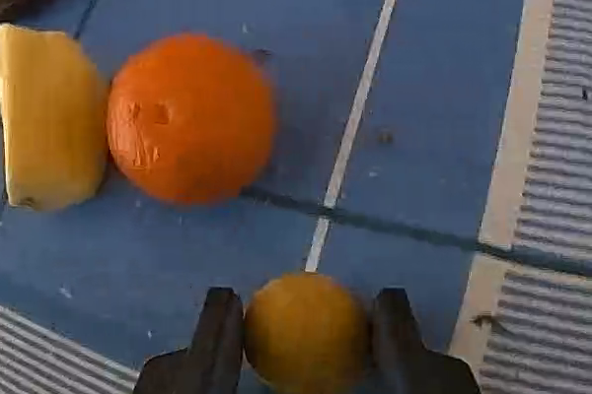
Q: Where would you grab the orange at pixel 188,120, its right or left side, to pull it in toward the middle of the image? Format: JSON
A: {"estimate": "right"}
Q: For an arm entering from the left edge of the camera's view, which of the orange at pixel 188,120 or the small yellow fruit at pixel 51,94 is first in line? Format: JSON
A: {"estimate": "the small yellow fruit"}
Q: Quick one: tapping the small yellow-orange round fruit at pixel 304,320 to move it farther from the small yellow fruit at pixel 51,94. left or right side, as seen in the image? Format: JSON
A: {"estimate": "left"}
